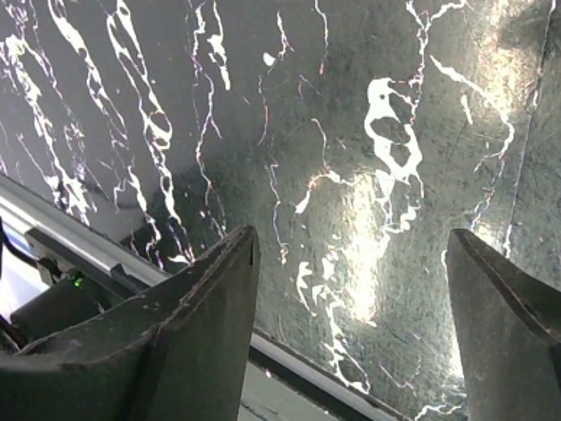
Could you estimate how far pixel (214, 41) is from the camera in m? Answer in a sentence. Answer: That's 0.256 m.
Could you estimate how far pixel (258, 358) is from the camera in m? Answer in a sentence. Answer: That's 0.407 m.
Could you estimate how far pixel (542, 139) is from the camera in m? Answer in a sentence. Answer: That's 0.172 m.
